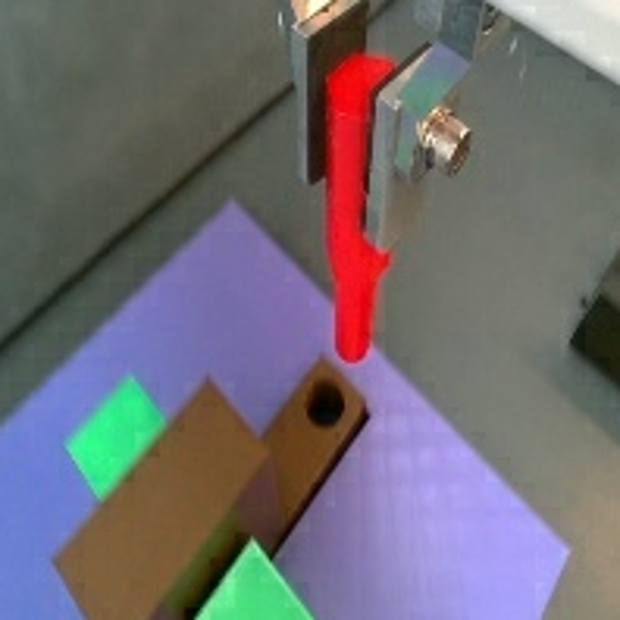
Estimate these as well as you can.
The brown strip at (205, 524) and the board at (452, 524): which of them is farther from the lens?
The board is more distant.
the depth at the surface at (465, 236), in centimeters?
About 36.1 cm from the camera.
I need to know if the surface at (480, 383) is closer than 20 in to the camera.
Yes.
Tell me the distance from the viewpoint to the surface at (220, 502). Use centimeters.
Around 15.2 cm.
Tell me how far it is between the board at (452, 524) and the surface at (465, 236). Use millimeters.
185 mm or so.
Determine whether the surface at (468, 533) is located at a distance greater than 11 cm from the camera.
Yes.
